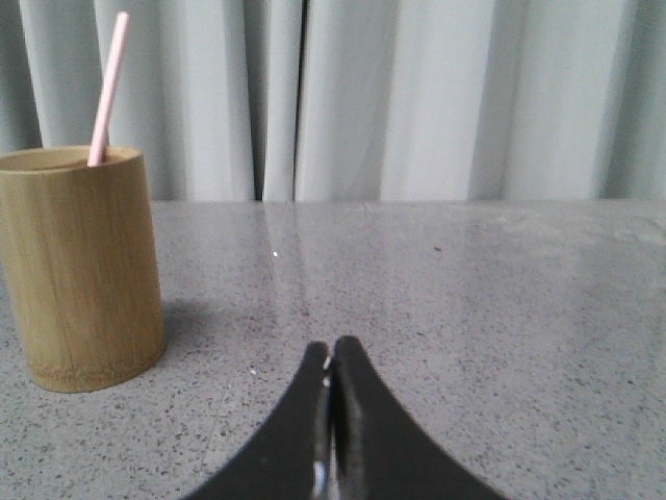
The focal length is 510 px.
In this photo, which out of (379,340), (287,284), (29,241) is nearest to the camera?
(29,241)

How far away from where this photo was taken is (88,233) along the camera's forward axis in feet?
0.867

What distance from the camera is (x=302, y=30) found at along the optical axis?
25.04 inches

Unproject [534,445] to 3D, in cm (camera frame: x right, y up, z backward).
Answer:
(10.1, -10.2, -25.4)

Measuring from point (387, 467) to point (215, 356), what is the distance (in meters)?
0.278

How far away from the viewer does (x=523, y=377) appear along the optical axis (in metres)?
0.307

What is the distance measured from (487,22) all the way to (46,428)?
60.1 cm

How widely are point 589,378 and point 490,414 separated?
7.5 cm

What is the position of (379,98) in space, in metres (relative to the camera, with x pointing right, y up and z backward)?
(0.066, 0.186, -0.687)

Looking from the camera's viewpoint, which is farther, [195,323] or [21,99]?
[21,99]

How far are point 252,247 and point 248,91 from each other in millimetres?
246

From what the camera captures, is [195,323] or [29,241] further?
[195,323]

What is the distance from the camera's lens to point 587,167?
687 mm

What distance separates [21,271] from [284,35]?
45.4cm

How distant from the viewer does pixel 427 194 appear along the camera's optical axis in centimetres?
71.2

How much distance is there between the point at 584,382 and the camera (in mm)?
302

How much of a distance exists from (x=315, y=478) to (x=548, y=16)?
70.7cm

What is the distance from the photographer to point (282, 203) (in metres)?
0.676

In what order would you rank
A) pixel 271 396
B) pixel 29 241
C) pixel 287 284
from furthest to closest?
1. pixel 287 284
2. pixel 271 396
3. pixel 29 241

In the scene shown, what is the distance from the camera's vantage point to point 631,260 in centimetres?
48.3

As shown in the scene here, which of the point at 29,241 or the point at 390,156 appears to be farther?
the point at 390,156

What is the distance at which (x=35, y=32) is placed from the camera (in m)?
0.631

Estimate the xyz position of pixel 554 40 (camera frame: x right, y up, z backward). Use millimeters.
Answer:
(281, 248, -648)
